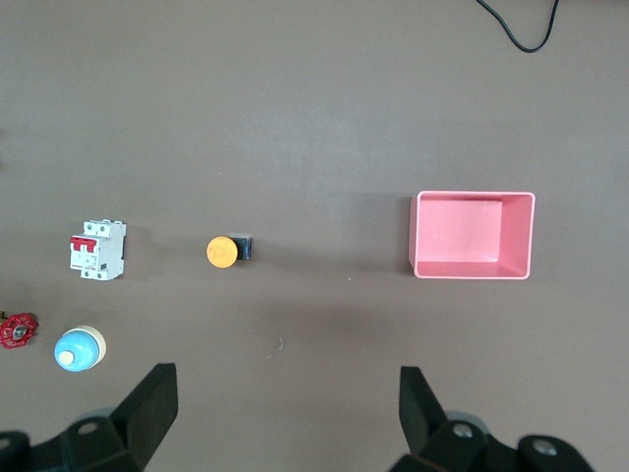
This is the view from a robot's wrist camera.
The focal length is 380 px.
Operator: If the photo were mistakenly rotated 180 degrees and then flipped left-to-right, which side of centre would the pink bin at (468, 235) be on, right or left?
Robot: right
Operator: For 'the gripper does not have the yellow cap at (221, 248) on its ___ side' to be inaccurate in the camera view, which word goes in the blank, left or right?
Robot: left
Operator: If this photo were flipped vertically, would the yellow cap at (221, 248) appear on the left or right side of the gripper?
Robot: left
